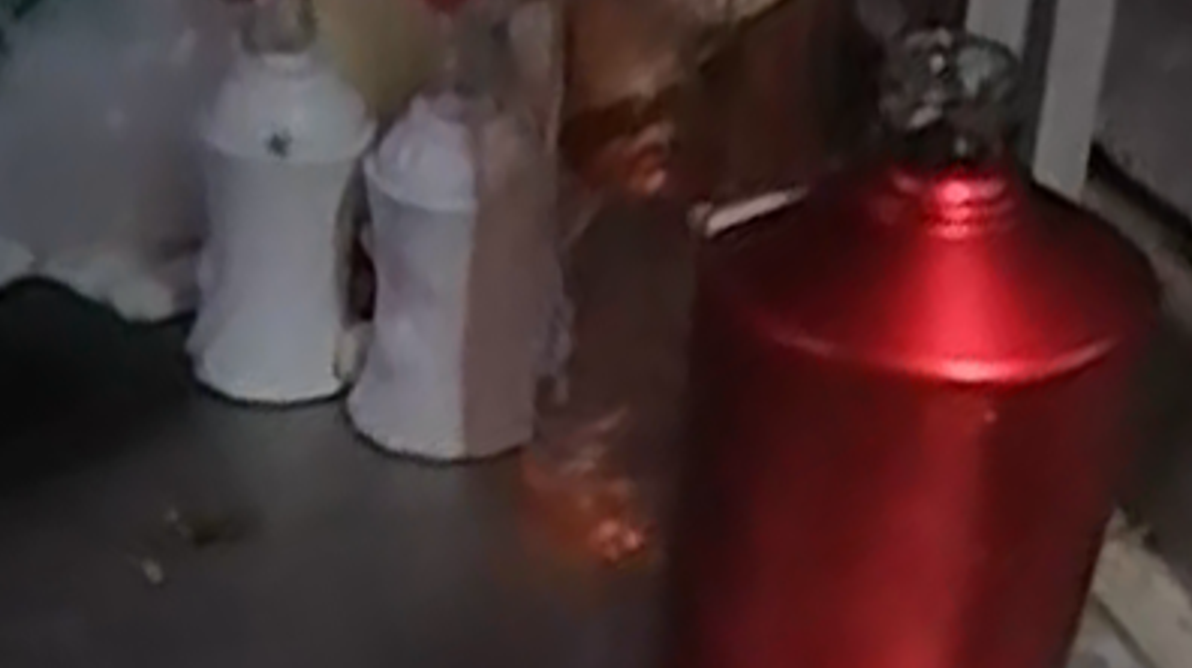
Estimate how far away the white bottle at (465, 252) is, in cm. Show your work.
Opposite edges: (454, 92), (428, 461)
Actual size ≈ 11.7 cm
Apparent size = √((454 − 428)² + (461 − 92)²) = 370 px
Focal length ≈ 2280 px
Distance from the camera = focal length × actual size / apparent size = 2280 × 11.7 / 370 = 72.1 cm
